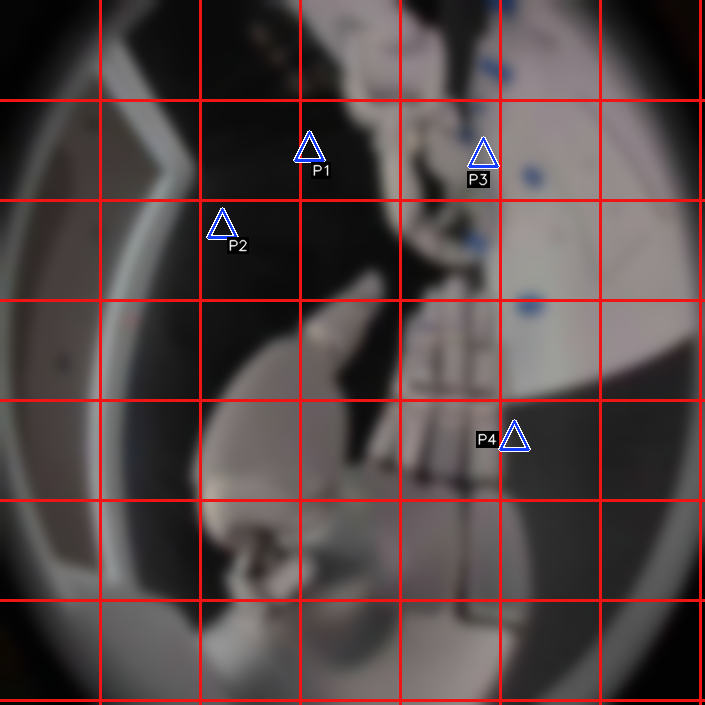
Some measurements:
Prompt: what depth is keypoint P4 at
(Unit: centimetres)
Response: 19.8 centimeters.

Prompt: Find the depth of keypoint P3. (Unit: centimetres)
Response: 22.8 centimeters.

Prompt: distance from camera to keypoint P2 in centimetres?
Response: 86.1 centimeters.

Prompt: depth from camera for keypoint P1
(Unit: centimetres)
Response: 96.6 centimeters.

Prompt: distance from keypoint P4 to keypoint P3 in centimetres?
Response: 34.6 centimeters.

